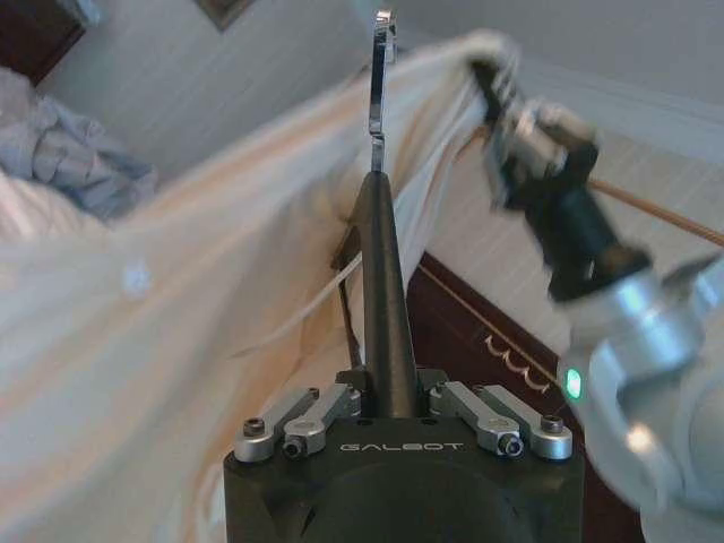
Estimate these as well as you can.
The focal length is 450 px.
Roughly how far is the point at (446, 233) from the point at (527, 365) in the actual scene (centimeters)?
~89.5 cm.

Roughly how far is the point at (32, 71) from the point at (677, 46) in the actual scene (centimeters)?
~310.1 cm.

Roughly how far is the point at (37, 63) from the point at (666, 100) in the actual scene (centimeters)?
~319.6 cm.

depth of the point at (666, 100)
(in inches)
~85.3 in.

